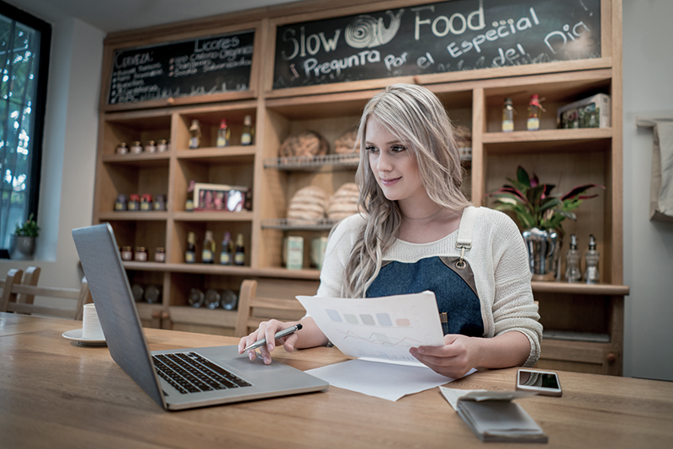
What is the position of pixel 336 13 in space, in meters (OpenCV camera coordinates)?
(0.00, -1.18, 2.61)

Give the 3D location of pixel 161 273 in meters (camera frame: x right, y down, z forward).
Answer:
(-1.21, 0.34, 3.21)

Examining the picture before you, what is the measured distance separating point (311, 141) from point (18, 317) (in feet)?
5.47

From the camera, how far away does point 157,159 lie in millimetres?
3029

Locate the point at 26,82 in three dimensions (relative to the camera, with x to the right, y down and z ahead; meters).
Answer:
(-1.97, -0.90, 2.97)

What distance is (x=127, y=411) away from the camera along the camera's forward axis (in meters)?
0.63

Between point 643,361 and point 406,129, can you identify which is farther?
point 643,361

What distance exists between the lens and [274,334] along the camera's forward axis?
3.14ft

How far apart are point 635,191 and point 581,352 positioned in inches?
34.5

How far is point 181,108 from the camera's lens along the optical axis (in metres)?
2.96

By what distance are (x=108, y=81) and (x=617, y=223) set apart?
3.15m

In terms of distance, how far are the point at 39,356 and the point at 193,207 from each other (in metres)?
2.00

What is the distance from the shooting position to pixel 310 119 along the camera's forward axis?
2.94 meters

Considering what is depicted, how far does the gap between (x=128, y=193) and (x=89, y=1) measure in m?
1.24

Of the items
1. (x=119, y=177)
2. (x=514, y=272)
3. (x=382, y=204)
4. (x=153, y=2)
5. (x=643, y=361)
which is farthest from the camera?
(x=119, y=177)

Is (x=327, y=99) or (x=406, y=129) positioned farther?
(x=327, y=99)

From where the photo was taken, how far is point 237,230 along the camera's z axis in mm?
3084

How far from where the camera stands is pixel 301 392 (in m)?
0.73

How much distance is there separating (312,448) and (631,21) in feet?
8.84

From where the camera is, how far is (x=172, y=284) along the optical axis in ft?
9.53

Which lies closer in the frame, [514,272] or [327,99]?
[514,272]

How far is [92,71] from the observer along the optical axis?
316cm

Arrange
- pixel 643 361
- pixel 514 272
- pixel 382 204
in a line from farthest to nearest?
pixel 643 361 → pixel 382 204 → pixel 514 272
